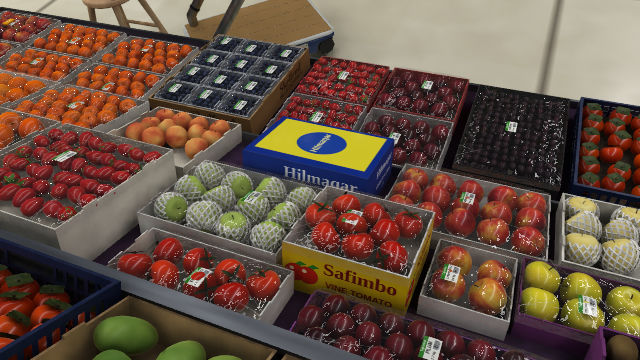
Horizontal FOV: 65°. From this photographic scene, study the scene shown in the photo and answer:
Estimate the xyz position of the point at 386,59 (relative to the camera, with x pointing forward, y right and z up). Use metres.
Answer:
(2.692, 0.353, 0.640)

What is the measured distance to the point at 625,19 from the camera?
8.954ft

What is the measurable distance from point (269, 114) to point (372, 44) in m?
1.185

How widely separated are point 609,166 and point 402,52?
1.420m

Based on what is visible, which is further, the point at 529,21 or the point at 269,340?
the point at 529,21

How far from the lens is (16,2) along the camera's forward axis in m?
3.534

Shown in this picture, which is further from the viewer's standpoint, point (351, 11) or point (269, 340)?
point (351, 11)

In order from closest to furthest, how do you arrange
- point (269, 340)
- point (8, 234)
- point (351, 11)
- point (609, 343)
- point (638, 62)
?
1. point (269, 340)
2. point (609, 343)
3. point (8, 234)
4. point (638, 62)
5. point (351, 11)

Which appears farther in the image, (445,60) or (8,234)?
(445,60)

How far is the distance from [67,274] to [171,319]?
226 millimetres

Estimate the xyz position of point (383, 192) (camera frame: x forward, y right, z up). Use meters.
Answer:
(1.408, 0.176, -0.035)

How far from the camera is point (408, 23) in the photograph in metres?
2.900

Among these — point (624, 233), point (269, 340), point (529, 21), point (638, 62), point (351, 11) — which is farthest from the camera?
point (351, 11)

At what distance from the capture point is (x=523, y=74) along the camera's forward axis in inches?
98.59

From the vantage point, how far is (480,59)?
261.6 centimetres

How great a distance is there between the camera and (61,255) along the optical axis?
93.0 cm

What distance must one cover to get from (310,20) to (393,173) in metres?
1.551

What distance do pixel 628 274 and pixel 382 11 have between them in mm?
2256

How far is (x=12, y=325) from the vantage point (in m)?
0.791

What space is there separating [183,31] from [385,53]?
1128 mm

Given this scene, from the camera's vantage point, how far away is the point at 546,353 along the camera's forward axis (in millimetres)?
946

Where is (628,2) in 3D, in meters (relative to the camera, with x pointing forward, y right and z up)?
(2.833, 1.726, 0.993)

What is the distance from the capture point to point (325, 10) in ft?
10.101
